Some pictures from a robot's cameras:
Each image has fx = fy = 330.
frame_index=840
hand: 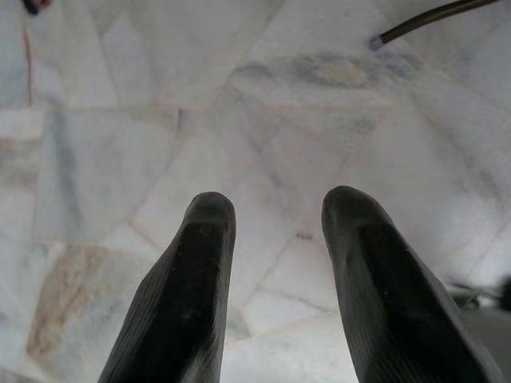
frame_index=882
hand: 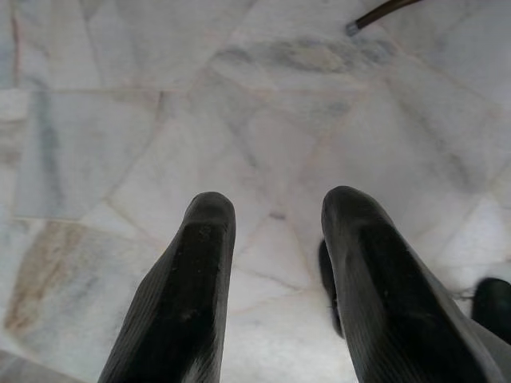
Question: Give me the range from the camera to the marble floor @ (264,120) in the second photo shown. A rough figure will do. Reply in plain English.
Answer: Seen from the camera, the marble floor @ (264,120) in the second photo shown lies at a depth of 692 millimetres.

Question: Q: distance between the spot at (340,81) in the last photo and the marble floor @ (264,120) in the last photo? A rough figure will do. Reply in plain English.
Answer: In the real scene, the spot at (340,81) in the last photo and the marble floor @ (264,120) in the last photo are separated by 178 millimetres, point to point.

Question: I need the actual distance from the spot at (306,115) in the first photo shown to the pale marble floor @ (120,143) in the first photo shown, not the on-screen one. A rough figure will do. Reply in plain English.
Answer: The spot at (306,115) in the first photo shown and the pale marble floor @ (120,143) in the first photo shown are 448 millimetres apart.

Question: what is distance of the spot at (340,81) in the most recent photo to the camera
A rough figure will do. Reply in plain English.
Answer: The spot at (340,81) in the most recent photo sits 675 millimetres from the camera.

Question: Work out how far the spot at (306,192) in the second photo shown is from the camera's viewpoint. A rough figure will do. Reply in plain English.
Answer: The range from the camera to the spot at (306,192) in the second photo shown is 658 millimetres.

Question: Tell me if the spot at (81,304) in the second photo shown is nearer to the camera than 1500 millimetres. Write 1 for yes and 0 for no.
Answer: 1

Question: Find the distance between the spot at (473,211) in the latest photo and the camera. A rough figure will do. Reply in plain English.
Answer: The estimated depth of the spot at (473,211) in the latest photo from the camera is 613 millimetres.

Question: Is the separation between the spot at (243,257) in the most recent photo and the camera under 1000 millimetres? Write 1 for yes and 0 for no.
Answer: 1

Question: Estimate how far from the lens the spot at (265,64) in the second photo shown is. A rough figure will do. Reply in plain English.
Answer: The spot at (265,64) in the second photo shown appears at a camera distance of 714 millimetres.

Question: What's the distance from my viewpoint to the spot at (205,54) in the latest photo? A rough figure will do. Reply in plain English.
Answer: Along the camera's viewing axis, the spot at (205,54) in the latest photo is 761 millimetres out.

